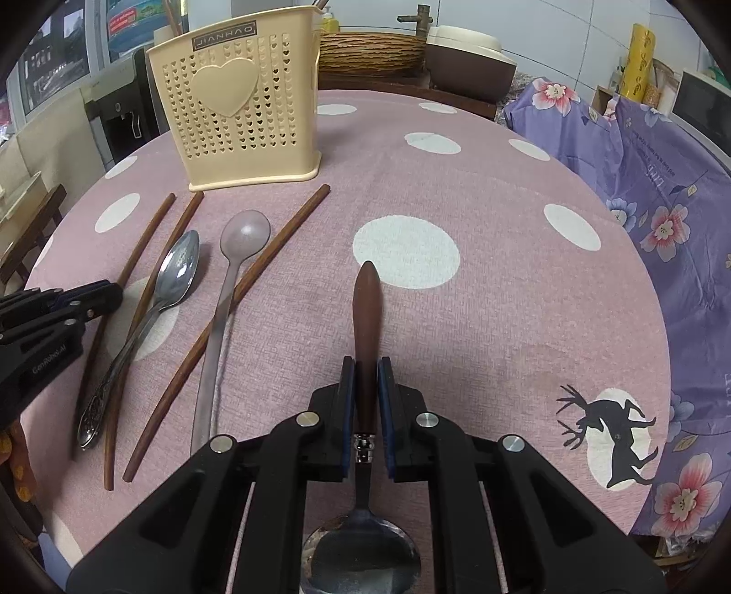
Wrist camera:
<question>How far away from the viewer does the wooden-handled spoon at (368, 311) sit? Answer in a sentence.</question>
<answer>Measured from the camera, the wooden-handled spoon at (368, 311) is 5.8in away.</answer>
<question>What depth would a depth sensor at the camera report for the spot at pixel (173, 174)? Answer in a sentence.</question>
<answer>In this image, the depth of the spot at pixel (173, 174) is roughly 10.0in.</answer>
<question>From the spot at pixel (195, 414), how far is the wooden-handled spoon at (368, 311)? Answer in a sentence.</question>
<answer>The 3D distance between the spot at pixel (195, 414) and the wooden-handled spoon at (368, 311) comes to 4.1in.</answer>
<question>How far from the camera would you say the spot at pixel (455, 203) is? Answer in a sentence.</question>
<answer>Along the camera's viewing axis, the spot at pixel (455, 203) is 8.6in out.</answer>
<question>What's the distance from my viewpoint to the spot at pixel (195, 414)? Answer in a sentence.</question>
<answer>The depth of the spot at pixel (195, 414) is 4.3in.</answer>
